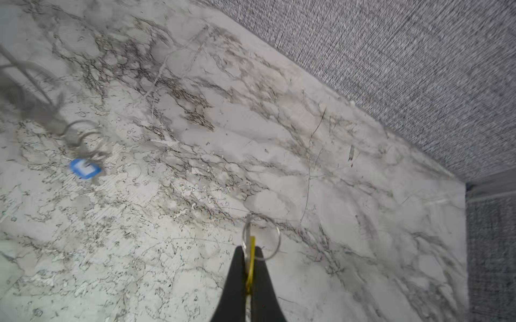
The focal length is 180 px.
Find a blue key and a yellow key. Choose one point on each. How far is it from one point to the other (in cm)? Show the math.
Blue key: at (85, 168), depth ≈ 27.8 cm
Yellow key: at (251, 267), depth ≈ 7.2 cm
Gap in the image plane ≈ 25.6 cm
Depth gap = 27.8 − 7.2 = 20.6 cm
Straight-line distance = √(gap in the image plane² + depth gap²) = √(25.6² + 20.6²) = 32.9 cm
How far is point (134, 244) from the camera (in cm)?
25.2
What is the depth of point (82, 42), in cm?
37.7
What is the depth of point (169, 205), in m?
0.283
